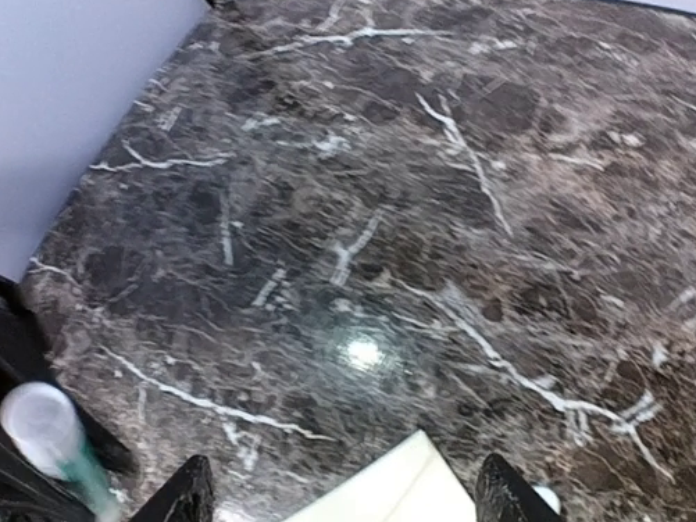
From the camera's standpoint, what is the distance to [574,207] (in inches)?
12.19

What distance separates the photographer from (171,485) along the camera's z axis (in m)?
0.08

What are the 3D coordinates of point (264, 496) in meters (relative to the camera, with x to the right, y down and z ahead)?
(-0.059, 0.169, 0.310)

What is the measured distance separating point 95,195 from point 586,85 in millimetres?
588

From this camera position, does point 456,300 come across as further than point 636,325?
Yes

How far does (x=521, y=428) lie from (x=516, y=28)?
0.36 meters

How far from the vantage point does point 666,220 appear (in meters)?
0.28

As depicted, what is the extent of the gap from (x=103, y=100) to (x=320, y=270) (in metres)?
0.51

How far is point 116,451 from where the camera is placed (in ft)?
0.49

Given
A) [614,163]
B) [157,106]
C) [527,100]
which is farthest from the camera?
[157,106]

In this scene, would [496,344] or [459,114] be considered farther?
[459,114]

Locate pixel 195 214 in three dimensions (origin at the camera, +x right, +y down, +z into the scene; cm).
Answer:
(-15.5, -4.7, 46.6)

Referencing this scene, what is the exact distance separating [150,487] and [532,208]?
377 mm

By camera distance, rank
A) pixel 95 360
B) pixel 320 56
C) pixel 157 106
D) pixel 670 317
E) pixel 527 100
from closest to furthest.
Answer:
1. pixel 670 317
2. pixel 527 100
3. pixel 95 360
4. pixel 320 56
5. pixel 157 106

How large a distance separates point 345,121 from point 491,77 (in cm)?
14.2

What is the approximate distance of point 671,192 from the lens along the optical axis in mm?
282

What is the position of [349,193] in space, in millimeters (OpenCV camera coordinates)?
(1, -56, 396)

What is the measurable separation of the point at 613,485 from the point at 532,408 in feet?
0.23

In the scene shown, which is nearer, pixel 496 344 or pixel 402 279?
pixel 496 344

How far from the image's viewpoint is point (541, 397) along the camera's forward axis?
0.27 metres

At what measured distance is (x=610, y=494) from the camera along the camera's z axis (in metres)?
0.23

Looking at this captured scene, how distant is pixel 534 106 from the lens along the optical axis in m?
0.36

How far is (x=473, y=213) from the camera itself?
342mm
